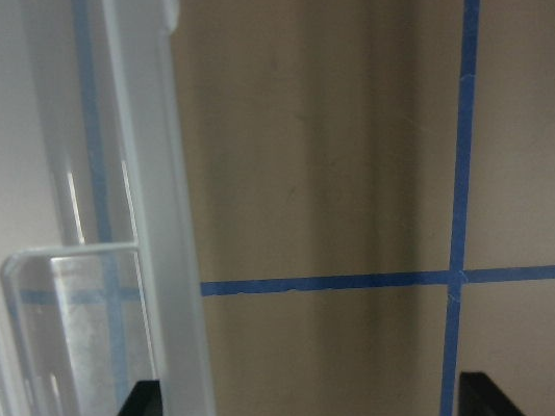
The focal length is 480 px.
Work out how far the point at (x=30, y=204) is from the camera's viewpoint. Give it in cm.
Roughly 31.0 cm.
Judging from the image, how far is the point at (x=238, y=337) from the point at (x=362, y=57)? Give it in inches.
Roughly 8.1 in.
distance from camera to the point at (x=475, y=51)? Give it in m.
Roughly 0.305 m.
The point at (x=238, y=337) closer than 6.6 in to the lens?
No.
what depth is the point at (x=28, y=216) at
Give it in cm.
Roughly 31.1 cm.
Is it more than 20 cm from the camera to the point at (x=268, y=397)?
Yes.
